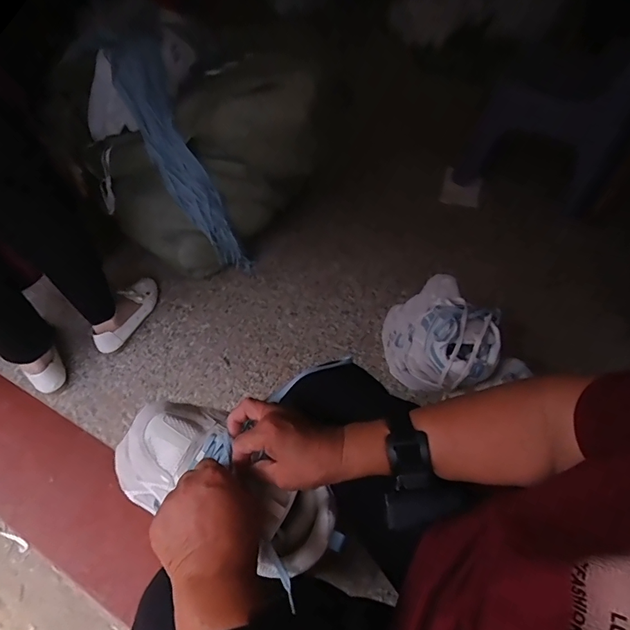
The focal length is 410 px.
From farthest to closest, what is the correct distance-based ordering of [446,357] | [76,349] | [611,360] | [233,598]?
1. [76,349]
2. [611,360]
3. [446,357]
4. [233,598]

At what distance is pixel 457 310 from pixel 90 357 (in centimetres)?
86.9

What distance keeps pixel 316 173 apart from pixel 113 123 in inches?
21.57

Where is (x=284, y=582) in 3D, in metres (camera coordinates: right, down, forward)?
(-0.029, 0.255, 0.389)

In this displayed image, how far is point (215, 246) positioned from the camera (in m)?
1.081

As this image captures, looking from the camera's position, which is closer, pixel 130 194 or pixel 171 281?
pixel 130 194

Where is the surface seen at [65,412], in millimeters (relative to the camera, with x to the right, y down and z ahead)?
(-573, 224, 939)

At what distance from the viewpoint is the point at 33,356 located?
88.1 cm

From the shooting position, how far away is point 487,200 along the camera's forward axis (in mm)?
1221

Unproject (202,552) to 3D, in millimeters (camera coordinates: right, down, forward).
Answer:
(-86, 183, 314)

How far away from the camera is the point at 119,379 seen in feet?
3.218

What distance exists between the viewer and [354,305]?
3.501 ft

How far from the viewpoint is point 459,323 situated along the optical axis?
702mm

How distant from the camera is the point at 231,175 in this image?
3.163 feet

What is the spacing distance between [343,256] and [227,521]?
2.997 feet

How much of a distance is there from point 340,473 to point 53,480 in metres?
0.788

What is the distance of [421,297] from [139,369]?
2.248ft

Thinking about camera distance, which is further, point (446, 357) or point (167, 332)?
point (167, 332)

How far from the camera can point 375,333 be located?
101.9 centimetres

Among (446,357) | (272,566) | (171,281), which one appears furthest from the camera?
(171,281)

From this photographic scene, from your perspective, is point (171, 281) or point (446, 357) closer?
point (446, 357)

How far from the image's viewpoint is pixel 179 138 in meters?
0.938

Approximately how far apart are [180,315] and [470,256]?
938mm
